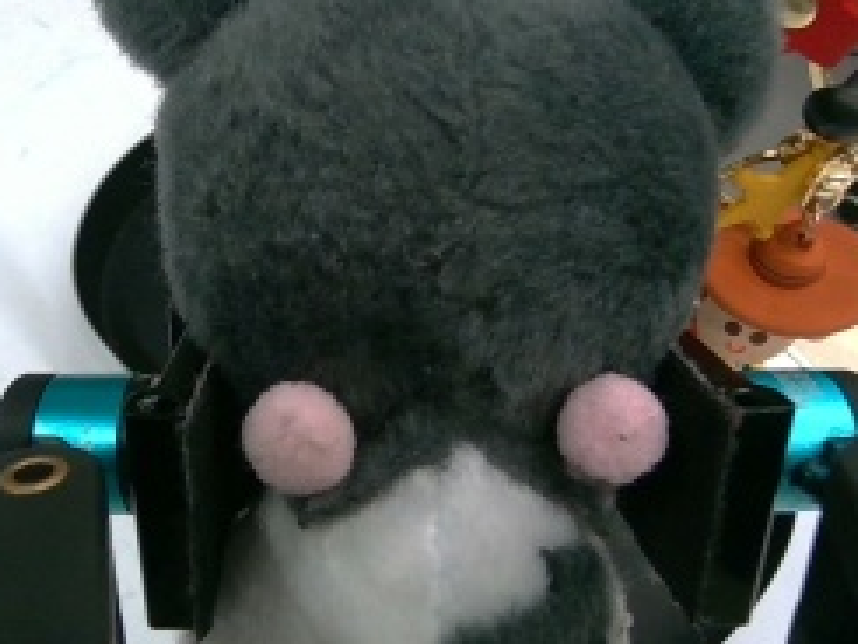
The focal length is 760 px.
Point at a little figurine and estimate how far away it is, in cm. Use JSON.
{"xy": [796, 285], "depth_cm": 17.3}
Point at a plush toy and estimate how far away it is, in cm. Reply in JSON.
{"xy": [457, 117], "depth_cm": 6.7}
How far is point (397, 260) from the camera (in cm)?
6.9
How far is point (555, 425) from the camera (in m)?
0.075
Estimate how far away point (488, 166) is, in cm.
6.7
